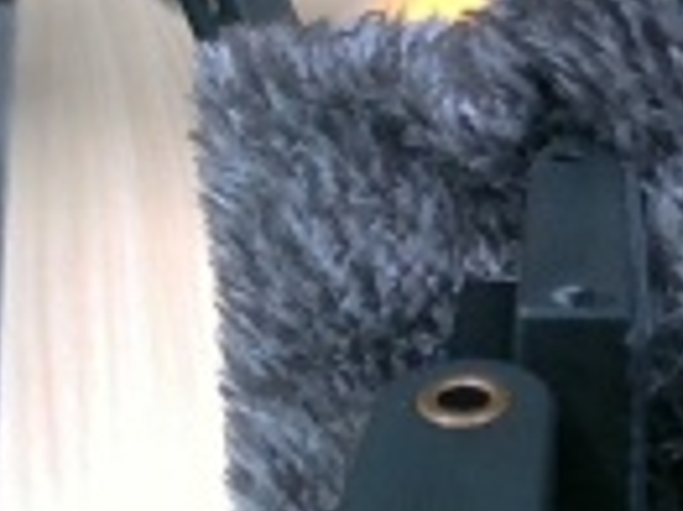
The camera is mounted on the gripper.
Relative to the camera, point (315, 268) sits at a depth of 9.6 cm.
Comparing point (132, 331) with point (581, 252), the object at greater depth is point (132, 331).
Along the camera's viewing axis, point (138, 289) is 31.7 cm out.
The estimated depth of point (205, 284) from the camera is 31.4 cm.
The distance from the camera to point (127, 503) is 27.2 cm.
